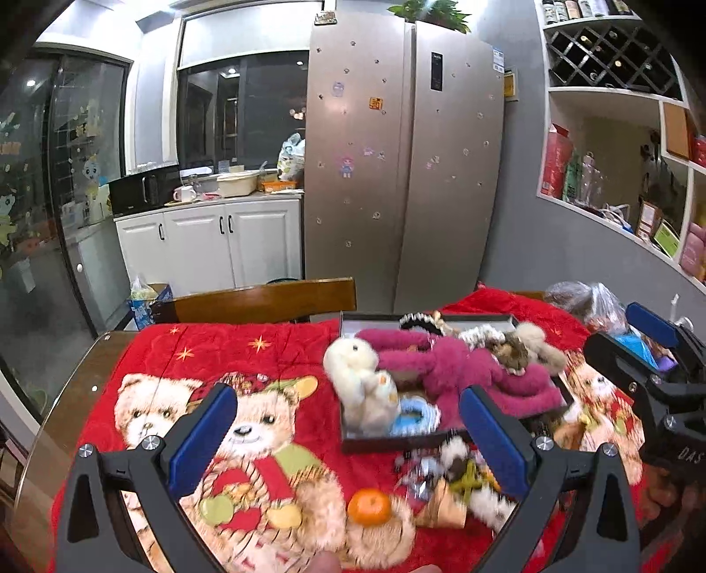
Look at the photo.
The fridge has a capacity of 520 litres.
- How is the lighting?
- Bright indoor lighting, dark outside the window
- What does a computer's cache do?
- It keeps frequently used data close at hand so it can be accessed faster.
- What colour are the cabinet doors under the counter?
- White
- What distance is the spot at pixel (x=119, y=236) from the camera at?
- 1.336 metres
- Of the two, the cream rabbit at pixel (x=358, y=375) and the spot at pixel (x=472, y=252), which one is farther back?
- The spot at pixel (x=472, y=252)
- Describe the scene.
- A table with a festive bear-patterned cover holds a box of soft toys, a round orange fruit and assorted small items. Behind it are a large fridge, a counter with white cabinets and a wall shelf with bottles. Black gripper arms with blue pads reach in from the bottom and right.
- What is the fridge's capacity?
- 520 litres
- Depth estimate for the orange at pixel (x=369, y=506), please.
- 0.185 metres
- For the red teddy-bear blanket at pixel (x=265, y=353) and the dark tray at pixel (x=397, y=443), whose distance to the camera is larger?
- The red teddy-bear blanket
